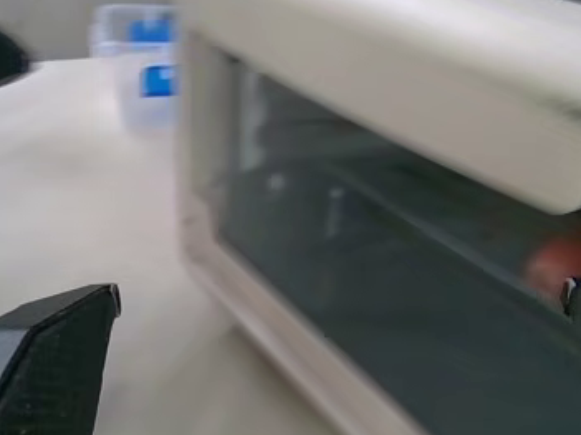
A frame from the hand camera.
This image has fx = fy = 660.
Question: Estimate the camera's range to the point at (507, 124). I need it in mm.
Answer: 108 millimetres

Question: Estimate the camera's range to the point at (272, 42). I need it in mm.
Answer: 158 millimetres

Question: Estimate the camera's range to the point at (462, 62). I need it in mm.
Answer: 114 millimetres

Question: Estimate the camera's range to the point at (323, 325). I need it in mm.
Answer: 237 millimetres

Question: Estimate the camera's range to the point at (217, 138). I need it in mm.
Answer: 282 millimetres

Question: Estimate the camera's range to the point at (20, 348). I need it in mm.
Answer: 73 millimetres

